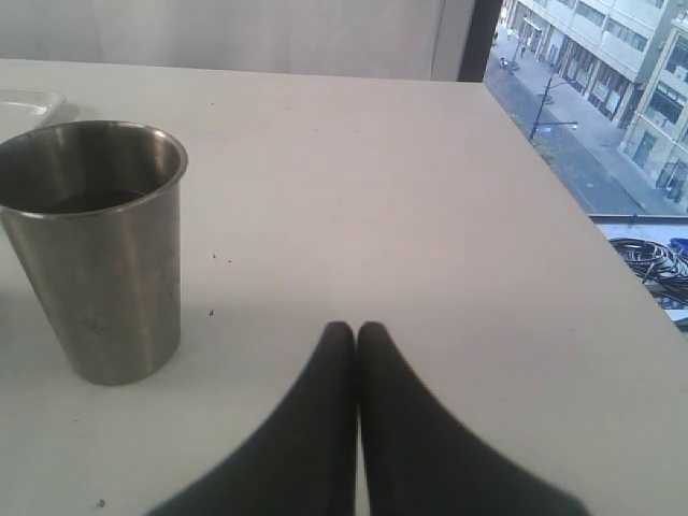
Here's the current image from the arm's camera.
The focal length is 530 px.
(1) Which one is more in the foreground, the spot at pixel (280, 485) or the spot at pixel (206, 229)?
Solution: the spot at pixel (280, 485)
(2) What is the depth value of the spot at pixel (57, 53) in inches?
Solution: 31 inches
(3) Where in the image can you see the steel tumbler? Write "absent" for anything that's not in the picture.
Solution: (95, 247)
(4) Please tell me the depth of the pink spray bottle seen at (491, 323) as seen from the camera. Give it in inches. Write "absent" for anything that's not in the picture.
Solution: absent
(5) How far does the white tray seen at (27, 108) lie from the point of view of this shot in inches? Write "absent" for anything that's not in the picture.
Solution: 23 inches
